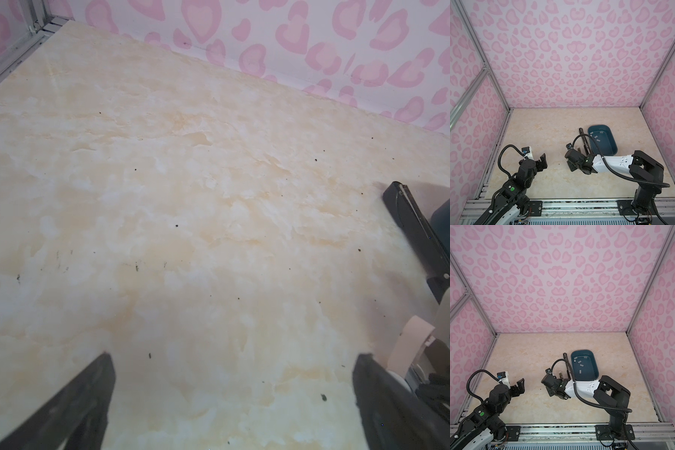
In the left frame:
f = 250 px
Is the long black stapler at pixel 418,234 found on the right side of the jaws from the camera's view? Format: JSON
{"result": true}
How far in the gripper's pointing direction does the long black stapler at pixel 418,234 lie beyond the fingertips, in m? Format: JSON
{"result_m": 0.24}
